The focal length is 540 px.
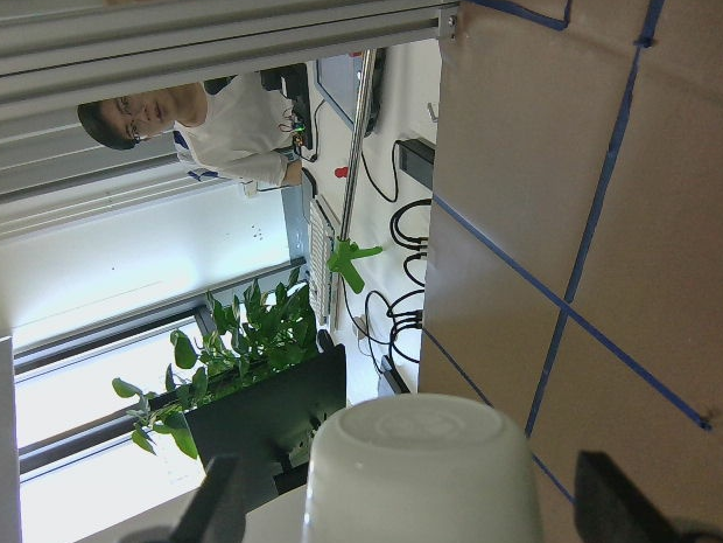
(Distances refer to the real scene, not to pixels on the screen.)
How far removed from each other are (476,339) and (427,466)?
0.609 metres

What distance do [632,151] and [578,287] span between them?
0.147m

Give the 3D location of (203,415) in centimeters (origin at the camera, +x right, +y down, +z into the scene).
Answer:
(-27.9, 25.4, 96.3)

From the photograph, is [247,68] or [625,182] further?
[247,68]

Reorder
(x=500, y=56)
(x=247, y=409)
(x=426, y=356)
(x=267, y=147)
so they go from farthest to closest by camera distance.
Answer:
(x=267, y=147) > (x=247, y=409) > (x=426, y=356) > (x=500, y=56)

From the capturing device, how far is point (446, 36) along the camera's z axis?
0.540m

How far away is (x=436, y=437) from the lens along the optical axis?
0.439ft

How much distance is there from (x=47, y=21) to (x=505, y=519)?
1.441ft

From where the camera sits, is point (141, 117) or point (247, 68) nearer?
point (247, 68)

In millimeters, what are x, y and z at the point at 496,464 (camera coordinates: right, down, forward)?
(31, 45, 126)

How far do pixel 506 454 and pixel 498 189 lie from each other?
1.560ft

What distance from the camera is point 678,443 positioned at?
0.461 metres

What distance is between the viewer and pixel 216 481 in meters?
0.130

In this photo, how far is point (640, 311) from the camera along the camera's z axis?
0.452 metres

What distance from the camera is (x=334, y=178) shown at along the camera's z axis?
1187 millimetres

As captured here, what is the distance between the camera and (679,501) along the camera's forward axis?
481mm

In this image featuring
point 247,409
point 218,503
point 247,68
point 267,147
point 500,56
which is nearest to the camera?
point 218,503

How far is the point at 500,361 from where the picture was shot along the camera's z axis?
0.678 metres

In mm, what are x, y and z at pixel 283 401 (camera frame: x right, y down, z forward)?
(-150, 251, 1054)

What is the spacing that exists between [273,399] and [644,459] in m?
0.690

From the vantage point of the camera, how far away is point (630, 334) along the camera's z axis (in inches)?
18.56

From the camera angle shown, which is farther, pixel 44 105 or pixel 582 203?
pixel 582 203

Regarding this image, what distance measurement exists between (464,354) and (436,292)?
0.310ft
